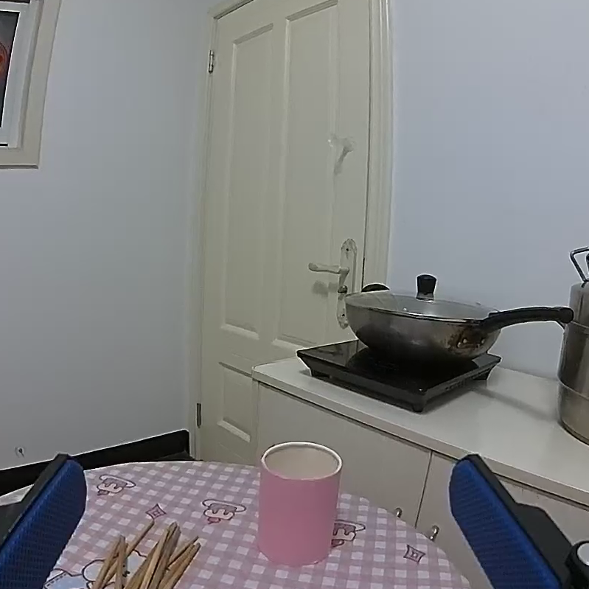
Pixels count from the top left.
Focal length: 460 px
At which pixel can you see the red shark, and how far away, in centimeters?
No red shark in view.

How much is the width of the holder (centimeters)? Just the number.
7.9

